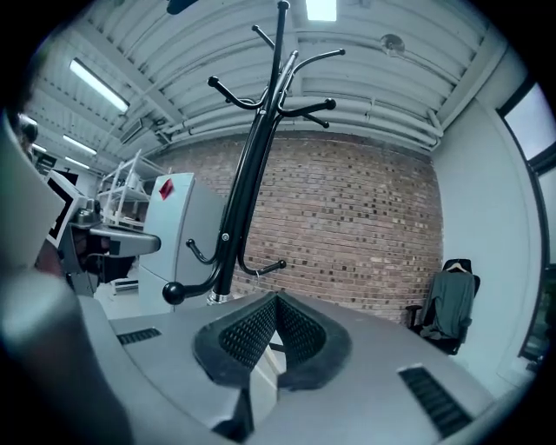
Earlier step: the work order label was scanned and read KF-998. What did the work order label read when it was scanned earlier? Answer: The work order label read KF-998.
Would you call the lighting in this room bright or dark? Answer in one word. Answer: Bright
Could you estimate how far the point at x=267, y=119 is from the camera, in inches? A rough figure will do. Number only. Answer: 8
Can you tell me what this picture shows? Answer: A fisheye view from a gripper shows a black coat rack in a room with a brick wall, a pale fridge-like cabinet on the left and a chair with a grey-green garment draped over it on the right.
